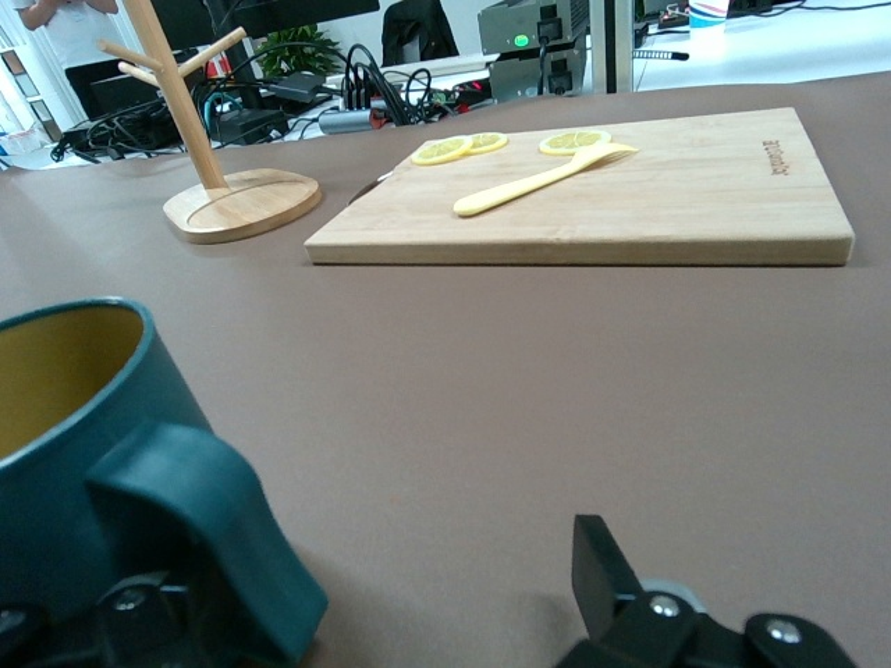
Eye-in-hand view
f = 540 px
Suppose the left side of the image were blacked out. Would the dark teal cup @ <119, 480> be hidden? yes
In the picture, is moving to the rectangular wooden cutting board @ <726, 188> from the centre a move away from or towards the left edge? away from
